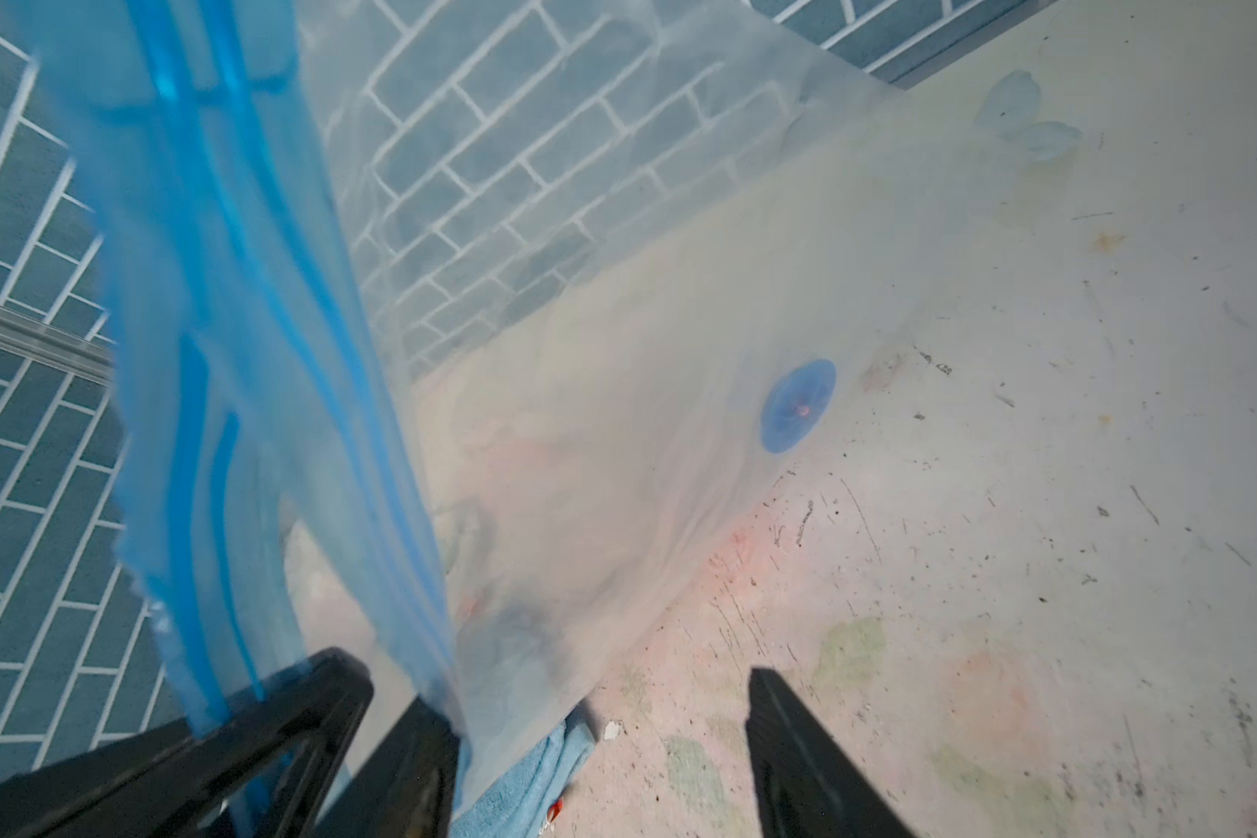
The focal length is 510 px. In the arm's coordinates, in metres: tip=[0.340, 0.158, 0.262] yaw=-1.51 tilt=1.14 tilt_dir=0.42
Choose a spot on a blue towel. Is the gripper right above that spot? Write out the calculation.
Blue towel: at (509, 811)
Going straight down, the gripper lands at: (886, 725)
Gap right in the picture ≈ -0.246 m
Gap up in the picture ≈ -0.047 m
Picture right, in the arm's axes = (cos(yaw), sin(yaw)) = (cos(-1.51), sin(-1.51)) = (0.061, -0.998)
Picture up, in the arm's axes = (-sin(yaw), cos(yaw)) = (0.998, 0.061)
Move = gap right * picture right + gap up * picture up = -0.246 * (0.061, -0.998) + (-0.047) * (0.998, 0.061) = (-0.062, 0.243) m
New position = tip + move = (0.340, 0.158) + (-0.062, 0.243) = (0.278, 0.401) m
Length of the move = sqrt((-0.062)^2 + 0.243^2) = 0.251 m
Lined up (within 0.02 m)? 0.251 >= 0.02, so no
